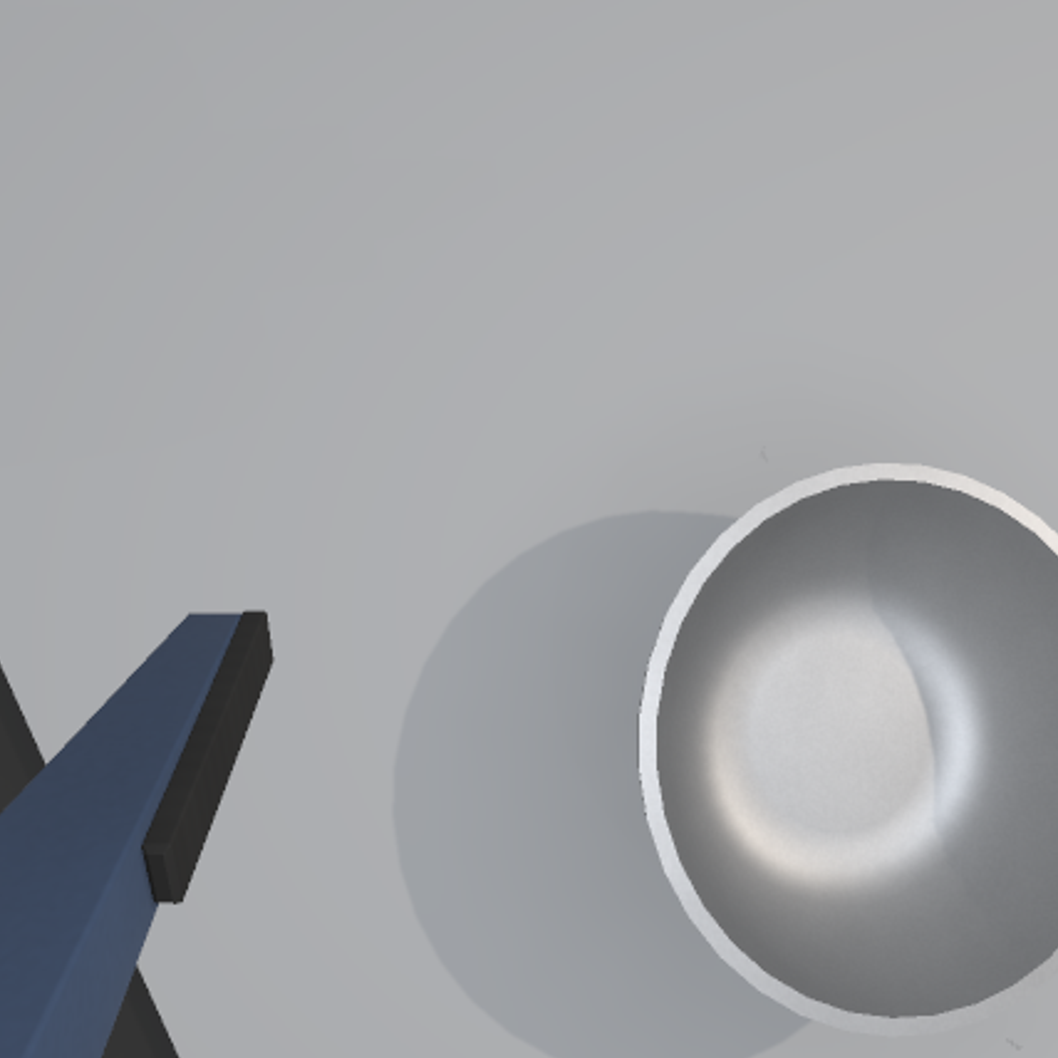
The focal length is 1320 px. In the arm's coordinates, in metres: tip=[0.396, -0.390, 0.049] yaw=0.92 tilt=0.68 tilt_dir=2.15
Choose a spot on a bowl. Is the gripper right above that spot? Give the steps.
Bowl: pixel (893, 749)
Where the gripper would land if lowered vertically: (468, 654)
Offset right in the picture ~ 0.084 m
Offset up in the picture ~ -0.018 m
Picture right, in the arm's axes = (cos(yaw), sin(yaw)) = (cos(0.92), sin(0.92)) = (0.606, 0.796)
Picture up, in the arm's axes = (-sin(yaw), cos(yaw)) = (-0.796, 0.606)
Move = offset right * picture right + offset up * picture up = 0.084 * (0.606, 0.796) + (-0.018) * (-0.796, 0.606) = (0.065, 0.056) m
Goal = tip + move = (0.396, -0.390) + (0.065, 0.056) = (0.461, -0.334) m
Length of the move = sqrt(0.065**2 + 0.056**2) = 0.086 m
Lined up (within 0.02 m)? 0.086 >= 0.02, so no
